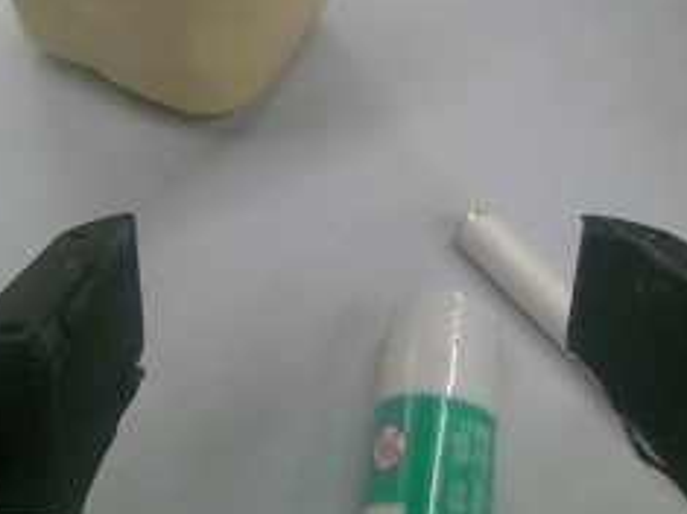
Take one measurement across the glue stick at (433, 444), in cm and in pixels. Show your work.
Physical size ≈ 2.4 cm
Edge pixels: (371, 442), (494, 446)
Apparent size = sqrt((494 - 371)^2 + (446 - 442)^2) = 123 px
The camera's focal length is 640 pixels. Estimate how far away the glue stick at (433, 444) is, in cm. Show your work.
Distance = focal length * physical size / apparent size = 640 * 2.4 / 123 = 12.5 cm
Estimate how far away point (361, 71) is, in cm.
21.2
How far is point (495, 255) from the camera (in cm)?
16.6
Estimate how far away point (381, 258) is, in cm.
17.3
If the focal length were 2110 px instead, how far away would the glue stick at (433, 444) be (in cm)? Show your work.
Distance = focal length * physical size / apparent size = 2110 * 2.4 / 123 = 41.2 cm
